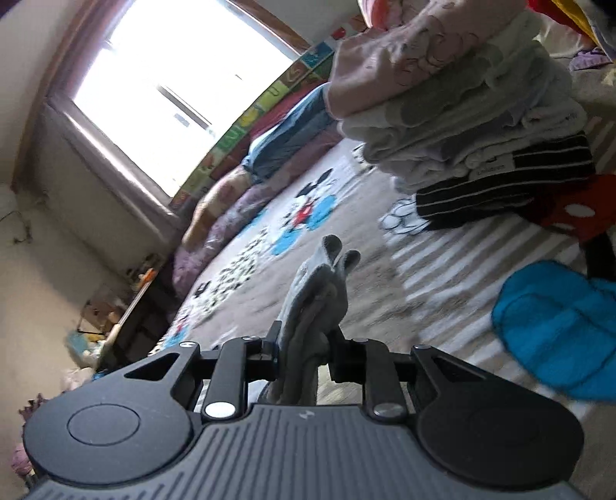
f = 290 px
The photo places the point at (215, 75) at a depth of 138.2 centimetres.
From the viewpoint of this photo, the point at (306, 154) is 103.8 centimetres away.
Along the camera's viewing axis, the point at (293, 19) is 111.3 centimetres out.
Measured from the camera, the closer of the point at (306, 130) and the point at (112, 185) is the point at (306, 130).
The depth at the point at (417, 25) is 13.9 centimetres.
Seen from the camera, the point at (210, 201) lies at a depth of 132.5 centimetres.
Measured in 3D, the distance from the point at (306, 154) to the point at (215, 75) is 94.1 centimetres.
